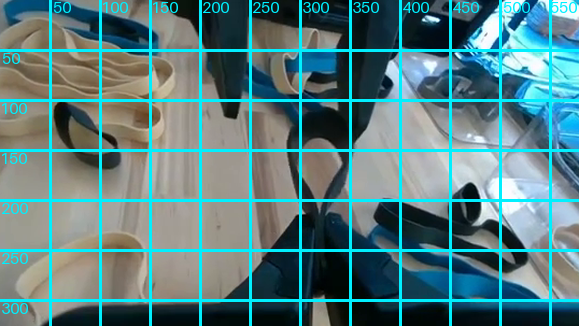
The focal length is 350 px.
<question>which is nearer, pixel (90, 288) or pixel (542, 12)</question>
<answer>Pixel (90, 288).</answer>
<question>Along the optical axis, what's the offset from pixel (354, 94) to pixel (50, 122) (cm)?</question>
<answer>15.7 centimetres.</answer>
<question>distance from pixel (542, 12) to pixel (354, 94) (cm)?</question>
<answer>484.7 centimetres.</answer>
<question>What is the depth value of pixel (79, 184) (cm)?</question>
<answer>25.2 centimetres.</answer>
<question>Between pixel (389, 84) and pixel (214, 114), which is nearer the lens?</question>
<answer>Pixel (214, 114).</answer>
